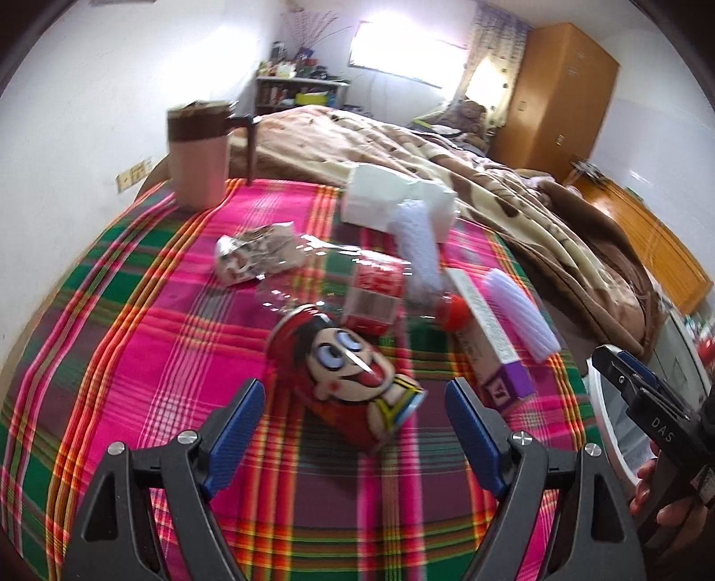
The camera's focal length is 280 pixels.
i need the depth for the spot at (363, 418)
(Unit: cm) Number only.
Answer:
12.5
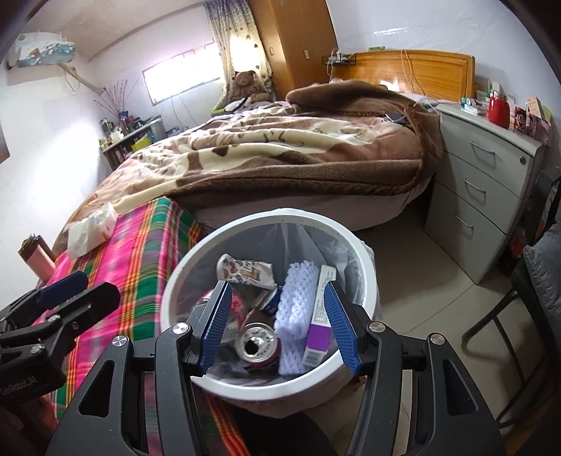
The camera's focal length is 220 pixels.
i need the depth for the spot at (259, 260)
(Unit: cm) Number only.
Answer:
32.1
